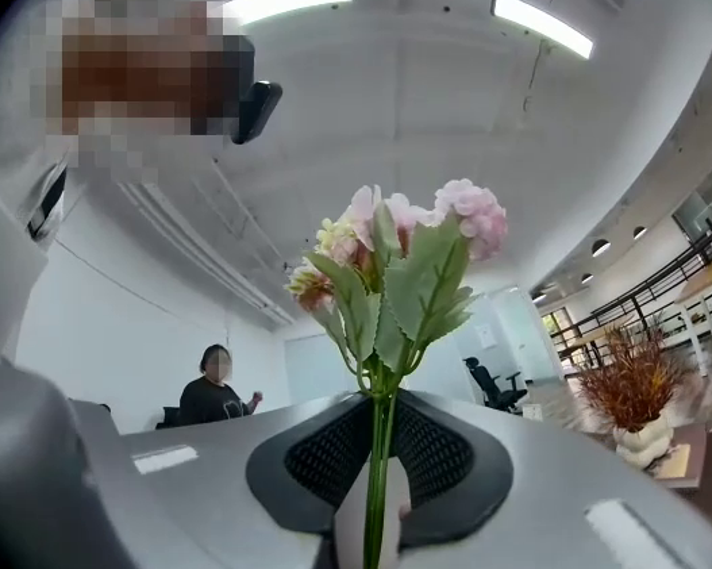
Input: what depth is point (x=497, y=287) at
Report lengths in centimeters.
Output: From where the picture was taken, point (x=497, y=287) is about 371.9 cm away.
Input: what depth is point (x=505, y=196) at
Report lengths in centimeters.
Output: From where the picture was taken, point (x=505, y=196) is about 312.5 cm away.
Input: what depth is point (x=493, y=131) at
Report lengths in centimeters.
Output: From where the picture was taken, point (x=493, y=131) is about 209.1 cm away.
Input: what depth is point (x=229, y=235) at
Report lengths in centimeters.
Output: From where the picture was taken, point (x=229, y=235) is about 296.7 cm away.
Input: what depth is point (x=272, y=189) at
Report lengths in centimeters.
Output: From where the picture was taken, point (x=272, y=189) is about 262.6 cm away.
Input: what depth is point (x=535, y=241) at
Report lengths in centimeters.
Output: From where the picture was taken, point (x=535, y=241) is about 305.9 cm away.
